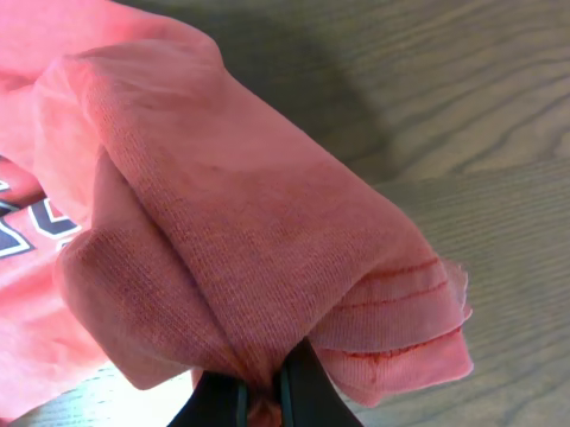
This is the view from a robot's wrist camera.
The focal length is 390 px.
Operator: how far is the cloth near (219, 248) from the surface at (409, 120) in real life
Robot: roughly 8.8 inches
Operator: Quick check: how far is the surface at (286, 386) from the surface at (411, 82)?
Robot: roughly 10.0 inches
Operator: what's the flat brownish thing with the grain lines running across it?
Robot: it's a wood-grain surface, like a tabletop or floor.
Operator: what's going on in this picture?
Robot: a dark gripper at the bottom edge is pinching a bunched-up reddish-pink garment over a wood-grain surface.
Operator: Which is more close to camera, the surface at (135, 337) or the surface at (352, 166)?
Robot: the surface at (135, 337)
